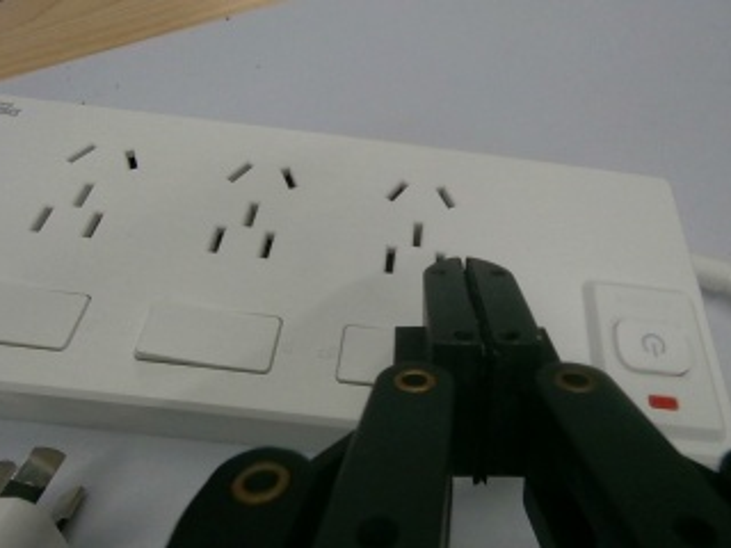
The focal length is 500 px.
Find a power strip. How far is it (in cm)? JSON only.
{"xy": [177, 259], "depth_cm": 12.0}
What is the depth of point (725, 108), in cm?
21.5
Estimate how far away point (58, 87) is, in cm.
18.2
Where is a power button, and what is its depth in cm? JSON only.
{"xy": [652, 343], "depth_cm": 11.9}
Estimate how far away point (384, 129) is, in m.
0.19
